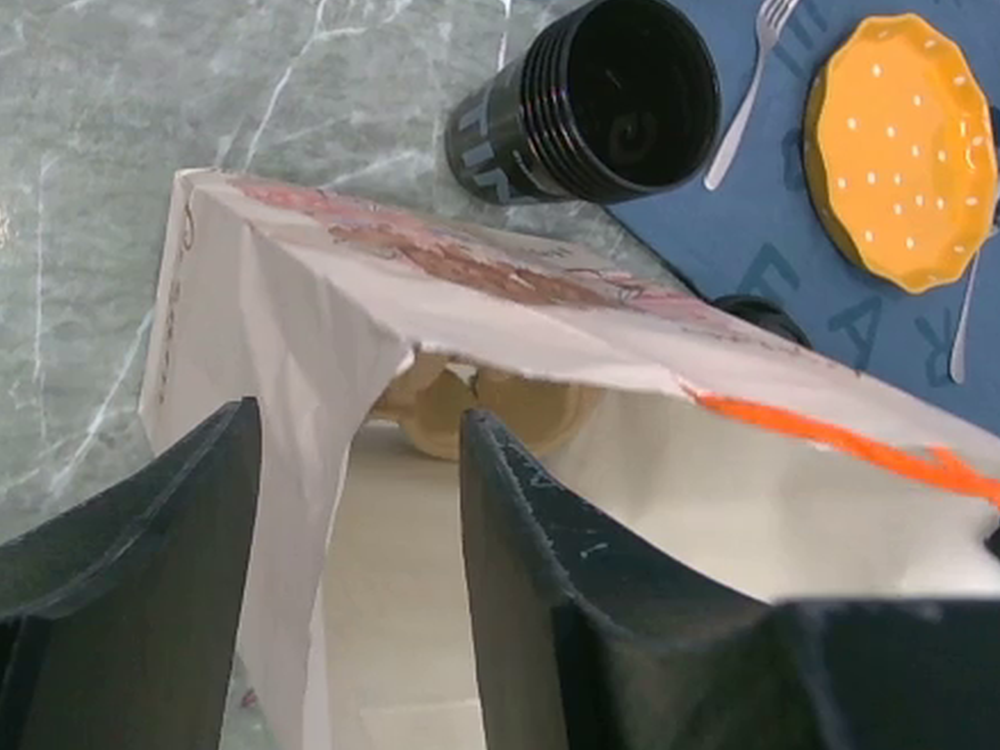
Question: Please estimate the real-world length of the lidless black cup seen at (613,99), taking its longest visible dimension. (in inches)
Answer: 5.4in

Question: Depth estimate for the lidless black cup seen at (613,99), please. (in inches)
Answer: 17.4in

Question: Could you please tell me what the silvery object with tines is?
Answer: A fork

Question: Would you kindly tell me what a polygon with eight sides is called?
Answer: An octagon

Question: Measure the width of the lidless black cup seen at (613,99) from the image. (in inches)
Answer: 3.2in

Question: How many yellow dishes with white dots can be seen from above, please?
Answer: There is one yellow dish with white dots.

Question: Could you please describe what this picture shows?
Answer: A gripper's dark fingers reach over an open white box or bag on a grey-green marbled surface, near black cupware, a yellow polka-dot dish and silvery cutlery on a blue mat.

